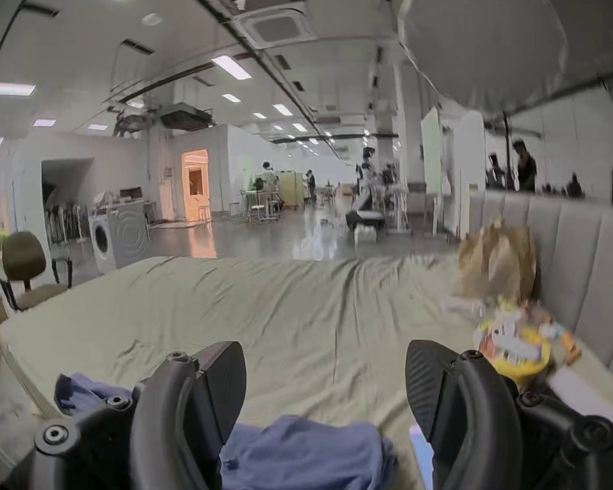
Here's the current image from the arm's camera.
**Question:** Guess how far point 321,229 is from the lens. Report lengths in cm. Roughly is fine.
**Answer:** Roughly 499 cm

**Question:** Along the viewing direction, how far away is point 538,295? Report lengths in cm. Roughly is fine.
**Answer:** Roughly 52 cm

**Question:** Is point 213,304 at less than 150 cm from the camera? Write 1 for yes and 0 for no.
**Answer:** 1

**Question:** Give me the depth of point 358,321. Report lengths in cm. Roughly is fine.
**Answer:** Roughly 66 cm

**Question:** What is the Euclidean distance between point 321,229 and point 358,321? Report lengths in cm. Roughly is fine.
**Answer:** Roughly 436 cm

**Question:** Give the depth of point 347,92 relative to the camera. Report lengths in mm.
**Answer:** Roughly 7373 mm

